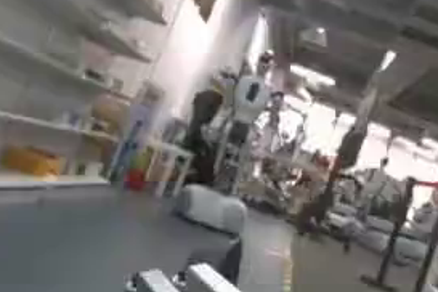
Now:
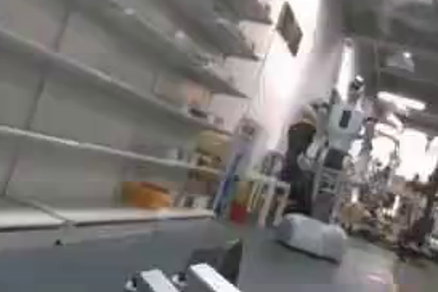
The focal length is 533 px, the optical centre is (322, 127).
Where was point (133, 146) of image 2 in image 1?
[16, 107]
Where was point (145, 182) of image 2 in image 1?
[30, 146]
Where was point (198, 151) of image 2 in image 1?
[93, 116]
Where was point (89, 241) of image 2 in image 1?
out of view
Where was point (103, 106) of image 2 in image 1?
out of view
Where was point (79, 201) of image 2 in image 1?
out of view
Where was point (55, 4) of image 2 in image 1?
out of view
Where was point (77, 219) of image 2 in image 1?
out of view
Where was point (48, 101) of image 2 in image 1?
out of view
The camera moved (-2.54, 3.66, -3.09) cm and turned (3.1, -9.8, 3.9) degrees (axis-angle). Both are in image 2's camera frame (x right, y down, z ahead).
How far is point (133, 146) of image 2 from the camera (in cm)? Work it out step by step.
Match in image 1: (16, 107)
Lens distortion: small
Without the rotation = (16, 107) rotated by (-3.1, 9.8, -3.9) degrees = (128, 153)
Parallax in y = 153 − 146 = 7 px, too small to triangulate
Estimated depth ≈ 319.9 cm
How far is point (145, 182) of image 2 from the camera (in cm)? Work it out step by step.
Match in image 1: (30, 146)
Lens distortion: small
Without the rotation = (30, 146) rotated by (-3.1, 9.8, -3.9) degrees = (141, 188)
Parallax in y = 188 − 182 = 6 px, too small to triangulate
Estimated depth ≈ 343.0 cm
